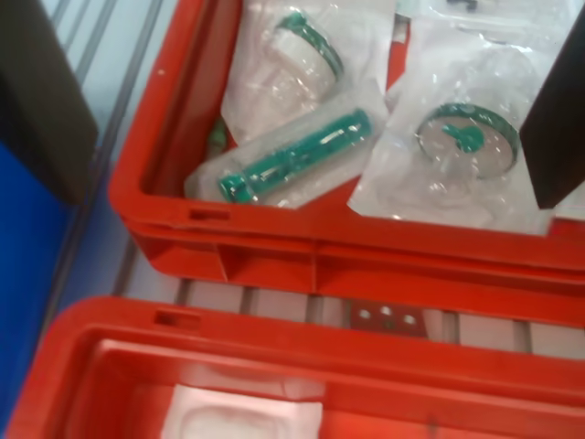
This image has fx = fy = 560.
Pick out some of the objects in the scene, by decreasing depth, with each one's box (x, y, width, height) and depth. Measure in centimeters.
- white packet: [222, 0, 173, 144]; 37.8 cm
- white packet: [185, 81, 203, 128]; 34.5 cm
- blue plastic bin: [0, 143, 71, 293]; 32.5 cm
- white packet: [348, 19, 203, 215]; 31.4 cm
- white packet: [161, 385, 162, 54]; 28.0 cm
- red plastic bin: [110, 0, 475, 327]; 27.6 cm
- red plastic bin: [7, 298, 578, 141]; 26.8 cm

